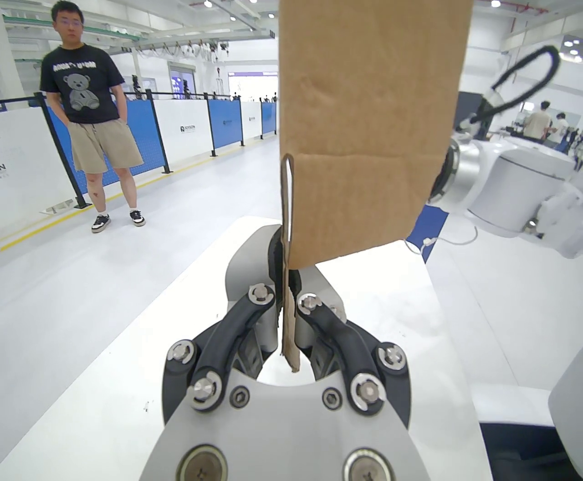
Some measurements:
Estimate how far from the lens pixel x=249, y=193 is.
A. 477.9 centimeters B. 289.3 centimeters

B

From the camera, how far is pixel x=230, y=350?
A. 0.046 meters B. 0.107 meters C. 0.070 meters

C

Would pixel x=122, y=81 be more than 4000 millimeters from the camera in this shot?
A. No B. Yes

A

